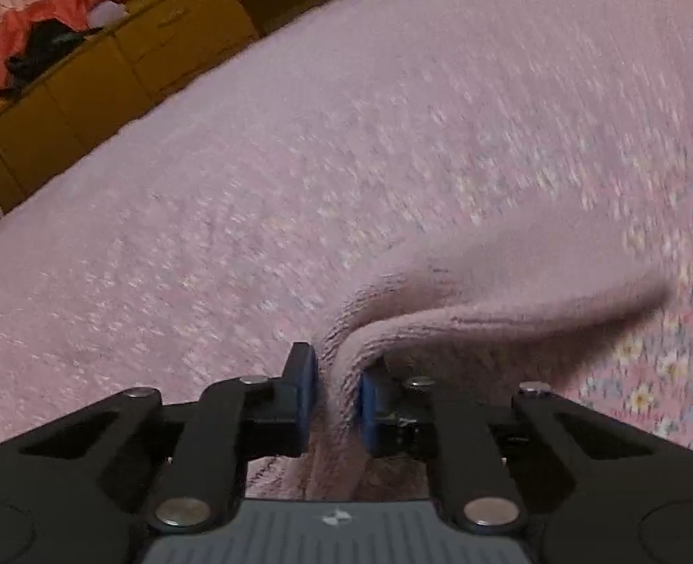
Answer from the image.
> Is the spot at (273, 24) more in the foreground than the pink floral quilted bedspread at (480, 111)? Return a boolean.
False
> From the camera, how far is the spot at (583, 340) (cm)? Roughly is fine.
Roughly 12 centimeters
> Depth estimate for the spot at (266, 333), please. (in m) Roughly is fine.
Roughly 0.22 meters
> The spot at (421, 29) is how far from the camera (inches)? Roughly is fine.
Roughly 19 inches
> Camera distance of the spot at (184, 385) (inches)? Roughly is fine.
Roughly 8 inches
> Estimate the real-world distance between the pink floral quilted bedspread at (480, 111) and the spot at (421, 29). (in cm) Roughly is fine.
Roughly 27 centimeters
